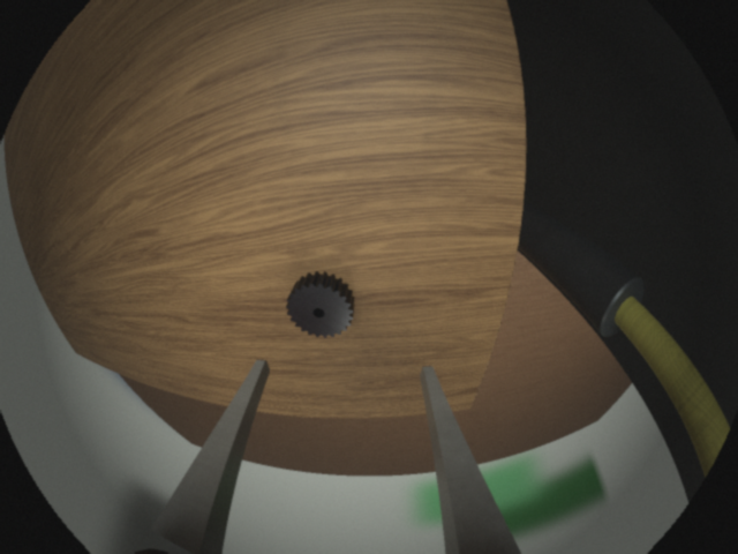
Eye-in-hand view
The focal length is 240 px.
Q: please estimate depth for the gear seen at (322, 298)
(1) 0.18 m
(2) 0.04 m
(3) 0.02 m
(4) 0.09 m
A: 1
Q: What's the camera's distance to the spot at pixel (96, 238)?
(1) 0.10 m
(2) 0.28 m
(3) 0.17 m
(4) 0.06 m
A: 3
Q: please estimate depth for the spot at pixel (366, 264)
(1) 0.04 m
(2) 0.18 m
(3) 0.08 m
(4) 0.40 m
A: 2
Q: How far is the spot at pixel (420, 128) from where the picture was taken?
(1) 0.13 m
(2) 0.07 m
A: 1
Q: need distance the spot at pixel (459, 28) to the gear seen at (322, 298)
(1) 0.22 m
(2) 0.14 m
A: 1
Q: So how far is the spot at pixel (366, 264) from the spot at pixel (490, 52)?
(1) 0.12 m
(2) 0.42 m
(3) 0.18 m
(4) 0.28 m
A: 3
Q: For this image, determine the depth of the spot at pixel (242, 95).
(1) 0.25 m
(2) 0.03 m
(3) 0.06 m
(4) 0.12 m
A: 4
